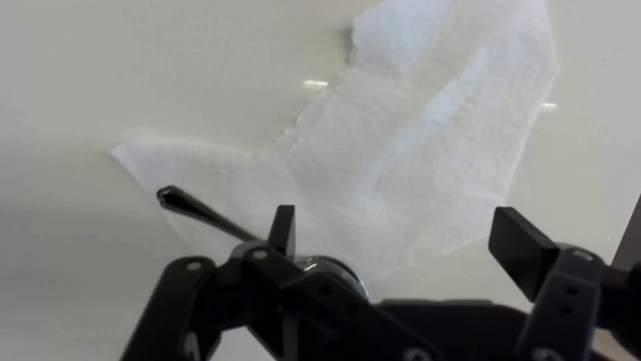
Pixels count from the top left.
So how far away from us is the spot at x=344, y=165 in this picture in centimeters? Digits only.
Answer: 25.2
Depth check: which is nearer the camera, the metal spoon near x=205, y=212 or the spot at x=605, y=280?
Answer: spot at x=605, y=280
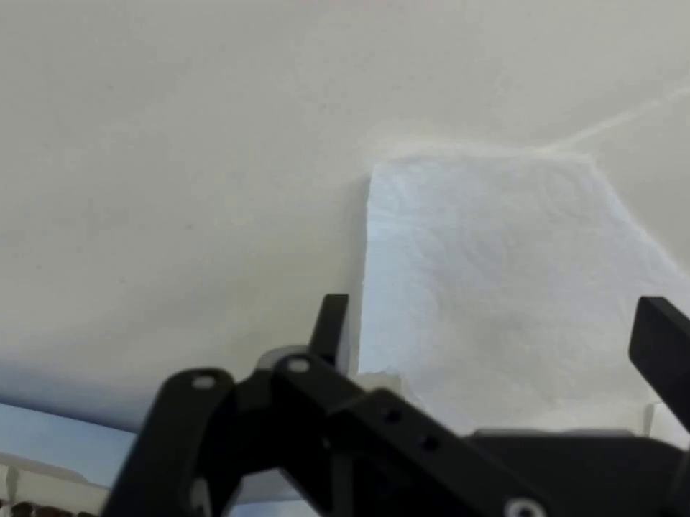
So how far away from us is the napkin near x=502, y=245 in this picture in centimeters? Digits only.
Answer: 21.9
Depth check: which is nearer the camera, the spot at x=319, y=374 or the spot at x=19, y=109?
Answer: spot at x=319, y=374
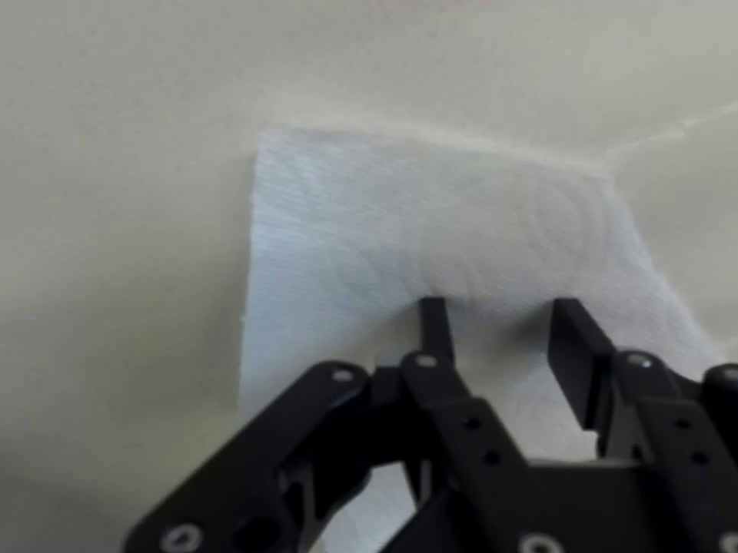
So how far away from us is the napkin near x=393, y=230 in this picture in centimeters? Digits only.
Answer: 15.0
